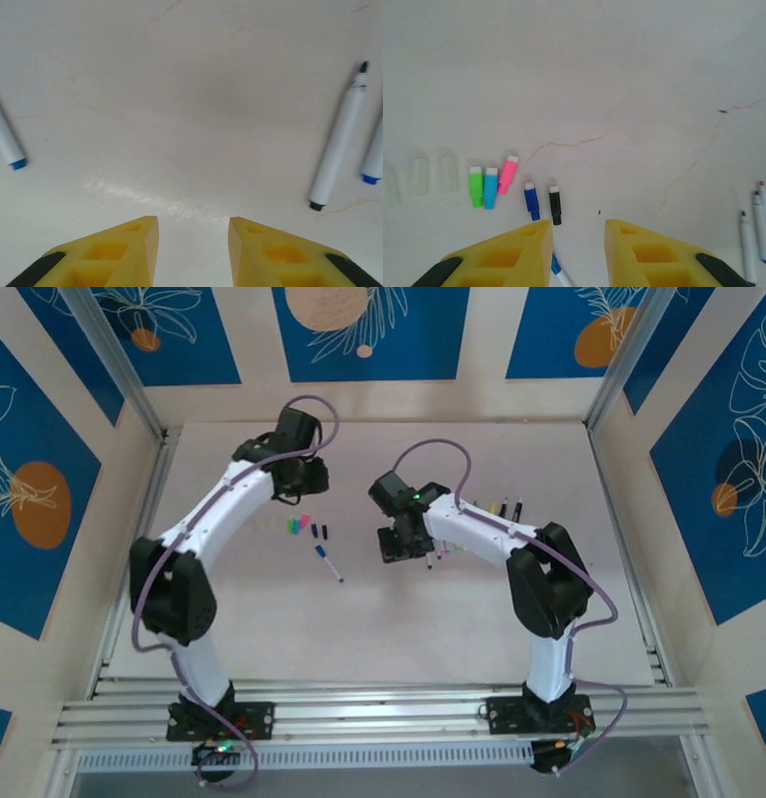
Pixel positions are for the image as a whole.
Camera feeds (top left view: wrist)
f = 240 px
Please say if the white pen at (x=338, y=149) is on the left or right of the tool.
Answer: Right
wrist camera vertical offset from the gripper's centerline to the white pen at (x=338, y=149)
Answer: 0.6 cm up
how far till the fingertips are even with the white pen at (x=338, y=149)
Answer: 5.5 cm
